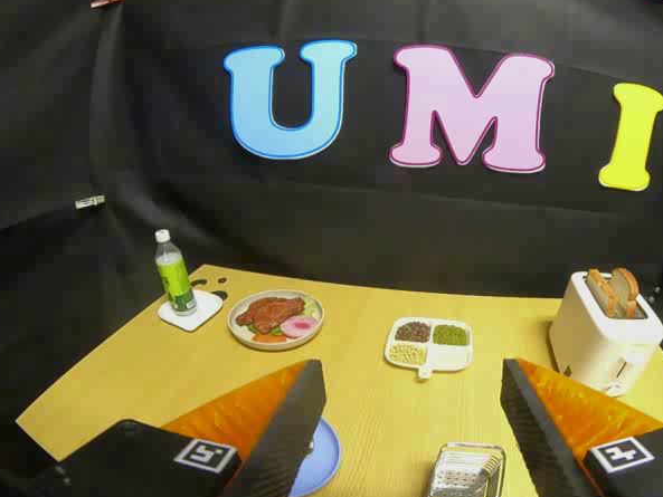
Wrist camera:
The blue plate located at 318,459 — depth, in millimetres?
420
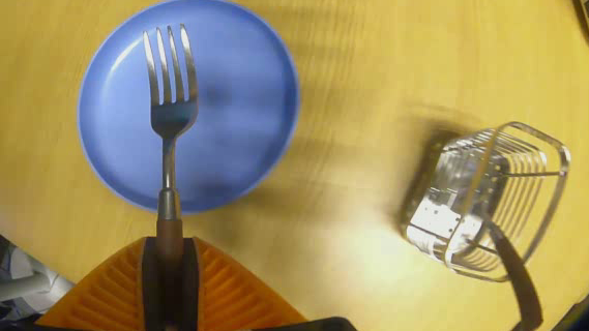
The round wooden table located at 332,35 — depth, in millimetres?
282
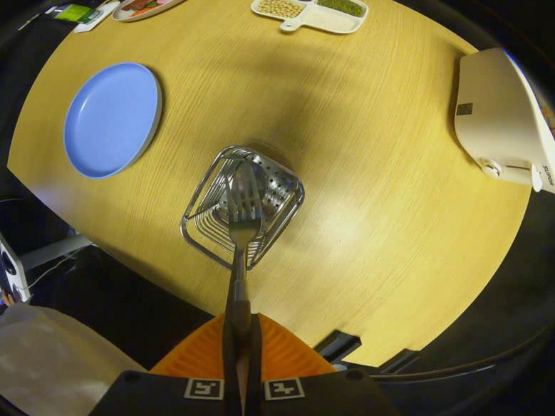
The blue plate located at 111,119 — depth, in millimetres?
267
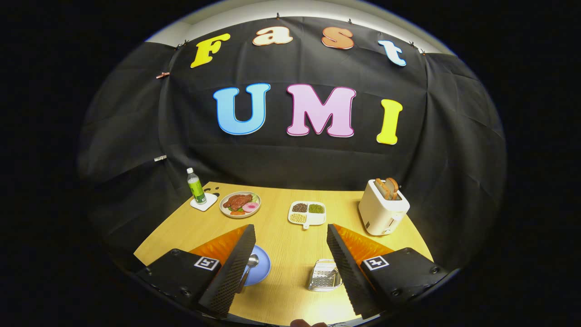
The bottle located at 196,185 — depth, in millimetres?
606
